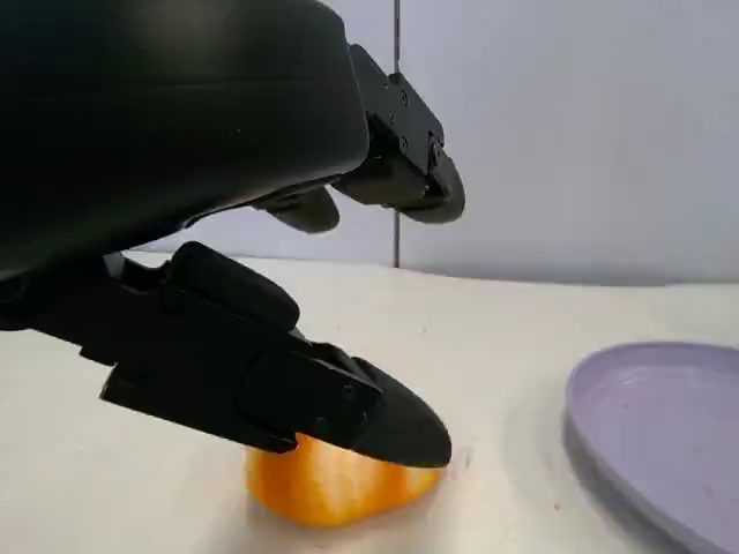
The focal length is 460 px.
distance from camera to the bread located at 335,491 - 0.204 m.
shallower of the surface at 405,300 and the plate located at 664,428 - The plate located at 664,428.
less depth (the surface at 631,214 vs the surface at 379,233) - The surface at 631,214.
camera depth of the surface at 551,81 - 0.446 m.
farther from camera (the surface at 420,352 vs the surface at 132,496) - The surface at 420,352.
